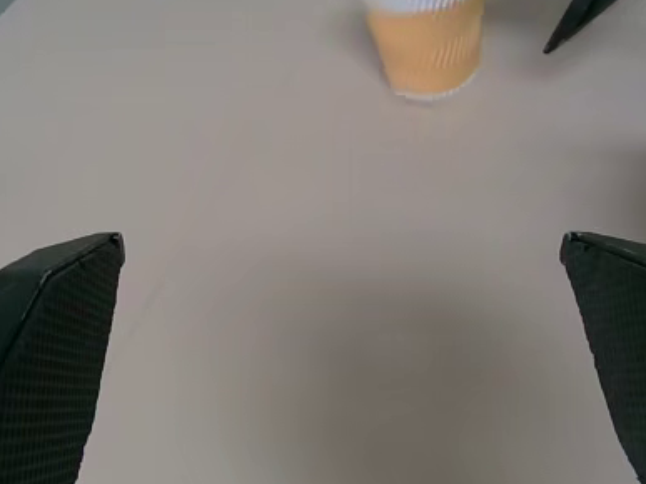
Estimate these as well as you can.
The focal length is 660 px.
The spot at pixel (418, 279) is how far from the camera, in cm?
Relative to the camera, the spot at pixel (418, 279) sits at a depth of 32.7 centimeters.
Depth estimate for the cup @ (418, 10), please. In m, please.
From the viewpoint of this photo, the cup @ (418, 10) is 0.343 meters away.
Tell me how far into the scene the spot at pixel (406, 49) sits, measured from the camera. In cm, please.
Looking through the camera, the spot at pixel (406, 49) is about 36.8 centimeters away.
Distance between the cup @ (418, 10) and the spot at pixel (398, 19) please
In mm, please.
Measured in 3D, the distance from the cup @ (418, 10) to the spot at pixel (398, 19) is 12 millimeters.
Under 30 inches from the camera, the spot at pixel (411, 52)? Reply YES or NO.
YES
